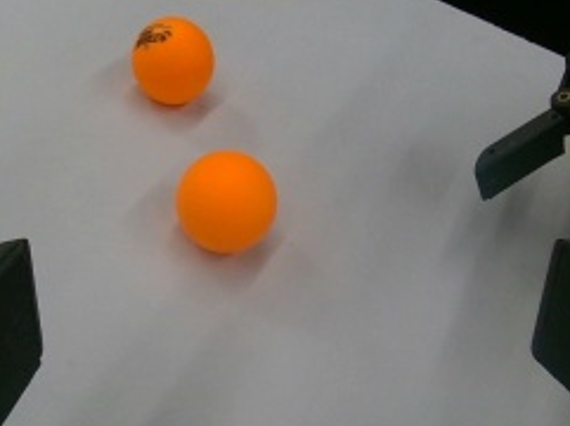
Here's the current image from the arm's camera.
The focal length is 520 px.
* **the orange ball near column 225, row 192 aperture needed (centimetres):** 3.7
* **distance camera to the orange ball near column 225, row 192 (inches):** 7.5
